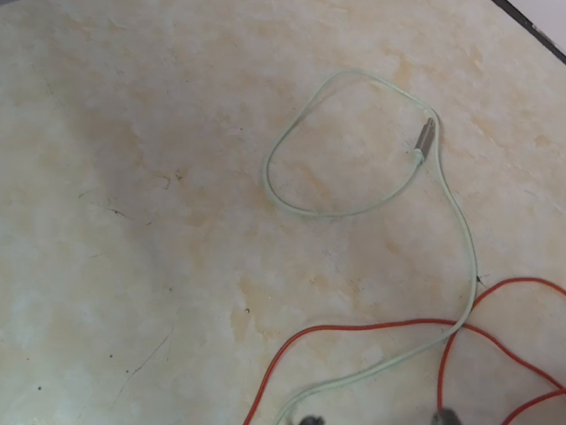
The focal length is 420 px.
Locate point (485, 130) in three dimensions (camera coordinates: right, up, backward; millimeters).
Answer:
(227, 87, -433)

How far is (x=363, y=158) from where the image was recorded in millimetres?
427

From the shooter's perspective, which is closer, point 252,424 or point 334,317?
point 252,424

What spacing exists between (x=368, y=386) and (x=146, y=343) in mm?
177

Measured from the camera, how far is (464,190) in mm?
404

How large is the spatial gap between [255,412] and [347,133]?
258 mm

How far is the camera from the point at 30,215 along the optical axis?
42.2 centimetres

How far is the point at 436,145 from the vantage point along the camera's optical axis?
1.374 ft

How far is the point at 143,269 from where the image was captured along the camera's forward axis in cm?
39.4

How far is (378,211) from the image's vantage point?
0.401 metres

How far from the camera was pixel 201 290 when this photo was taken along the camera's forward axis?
0.382m

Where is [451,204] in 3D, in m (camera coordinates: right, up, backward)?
(0.170, 0.008, -0.398)

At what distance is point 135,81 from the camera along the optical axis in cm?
48.2

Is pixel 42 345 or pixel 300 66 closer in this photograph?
pixel 42 345

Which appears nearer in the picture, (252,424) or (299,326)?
(252,424)

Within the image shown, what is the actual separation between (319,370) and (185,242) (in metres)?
0.158

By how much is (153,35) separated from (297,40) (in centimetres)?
15.8

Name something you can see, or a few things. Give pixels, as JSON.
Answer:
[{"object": "pale green cable", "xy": [473, 266]}, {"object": "orange-red cable", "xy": [379, 326]}]
